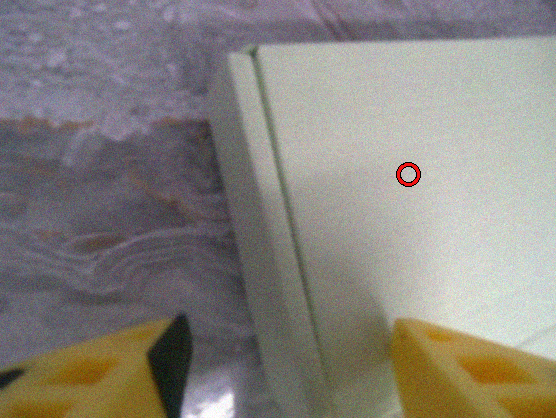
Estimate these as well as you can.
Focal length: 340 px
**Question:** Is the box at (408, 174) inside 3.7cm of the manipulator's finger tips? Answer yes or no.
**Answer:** no

